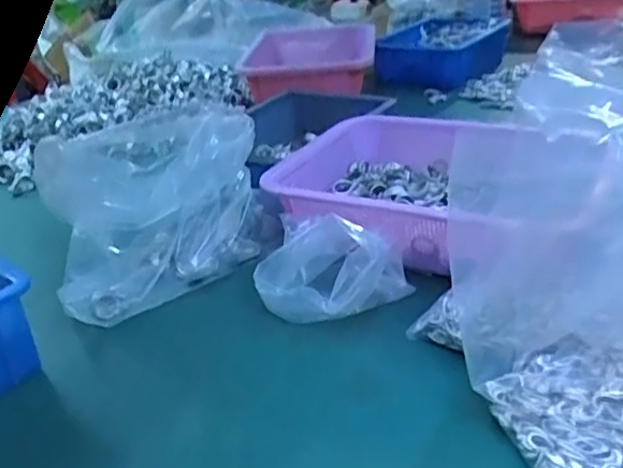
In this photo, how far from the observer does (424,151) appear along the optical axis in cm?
69.3

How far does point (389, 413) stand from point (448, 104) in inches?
26.74

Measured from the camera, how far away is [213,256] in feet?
2.072

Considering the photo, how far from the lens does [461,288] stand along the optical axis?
19.11 inches

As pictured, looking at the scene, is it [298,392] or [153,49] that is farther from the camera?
[153,49]

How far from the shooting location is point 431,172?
0.694 meters

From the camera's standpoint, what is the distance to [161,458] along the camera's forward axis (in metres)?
0.419

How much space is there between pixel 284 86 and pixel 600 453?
34.17 inches

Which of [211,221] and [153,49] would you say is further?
[153,49]

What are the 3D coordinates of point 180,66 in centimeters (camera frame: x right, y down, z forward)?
(-25.9, -33.4, 125.4)

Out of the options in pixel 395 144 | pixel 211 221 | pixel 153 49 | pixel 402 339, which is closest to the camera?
pixel 402 339

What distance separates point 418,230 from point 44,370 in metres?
0.331

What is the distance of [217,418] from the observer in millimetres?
447

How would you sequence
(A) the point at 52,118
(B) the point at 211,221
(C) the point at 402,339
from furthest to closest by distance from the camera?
(A) the point at 52,118 > (B) the point at 211,221 > (C) the point at 402,339

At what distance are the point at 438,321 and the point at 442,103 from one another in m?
0.620

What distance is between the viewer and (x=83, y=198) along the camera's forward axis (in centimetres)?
60.1

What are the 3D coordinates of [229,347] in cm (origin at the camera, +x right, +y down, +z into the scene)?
(-6.8, 9.4, 52.3)

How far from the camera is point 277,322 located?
0.548 metres

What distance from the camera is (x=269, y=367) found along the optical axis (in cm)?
49.8

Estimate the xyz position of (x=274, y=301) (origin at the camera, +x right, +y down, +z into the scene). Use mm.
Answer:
(-32, 57, 540)

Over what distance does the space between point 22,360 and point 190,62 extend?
90.3cm

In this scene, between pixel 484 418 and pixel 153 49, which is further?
pixel 153 49

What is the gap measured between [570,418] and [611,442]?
2.7 cm
